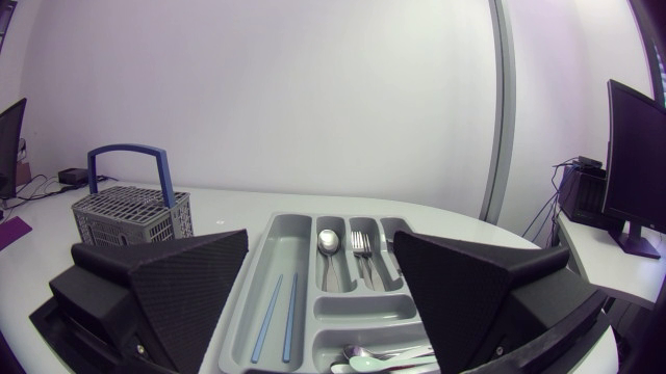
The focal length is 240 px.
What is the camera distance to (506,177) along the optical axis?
0.554m

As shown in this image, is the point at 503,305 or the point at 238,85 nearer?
the point at 503,305

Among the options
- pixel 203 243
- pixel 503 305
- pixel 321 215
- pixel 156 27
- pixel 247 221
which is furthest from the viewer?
pixel 156 27

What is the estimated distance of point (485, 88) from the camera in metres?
0.743

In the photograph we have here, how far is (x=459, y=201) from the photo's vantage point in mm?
854

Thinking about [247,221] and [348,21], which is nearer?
[247,221]

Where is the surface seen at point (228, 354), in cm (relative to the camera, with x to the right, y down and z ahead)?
(-9.3, 17.6, 16.8)

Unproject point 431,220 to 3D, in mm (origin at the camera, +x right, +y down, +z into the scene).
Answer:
(305, 130, 613)

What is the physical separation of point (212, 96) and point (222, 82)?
59 mm

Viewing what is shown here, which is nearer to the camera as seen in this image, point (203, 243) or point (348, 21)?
point (203, 243)

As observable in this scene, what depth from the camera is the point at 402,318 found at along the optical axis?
25.5cm

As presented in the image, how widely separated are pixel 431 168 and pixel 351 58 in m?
0.490

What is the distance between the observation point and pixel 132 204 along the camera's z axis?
29.2 cm

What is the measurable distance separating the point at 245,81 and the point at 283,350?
30.23 inches

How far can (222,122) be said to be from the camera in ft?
2.503

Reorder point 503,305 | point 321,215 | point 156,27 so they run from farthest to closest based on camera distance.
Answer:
point 156,27, point 321,215, point 503,305

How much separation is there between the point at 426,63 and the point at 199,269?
34.96 inches

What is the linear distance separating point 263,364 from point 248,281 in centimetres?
11.4

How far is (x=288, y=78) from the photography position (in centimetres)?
73.5

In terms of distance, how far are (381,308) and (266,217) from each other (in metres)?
0.404

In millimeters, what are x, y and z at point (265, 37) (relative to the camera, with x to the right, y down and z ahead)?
(-197, -471, 696)

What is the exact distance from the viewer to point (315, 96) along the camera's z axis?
752 millimetres

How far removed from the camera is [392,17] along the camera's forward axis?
681mm
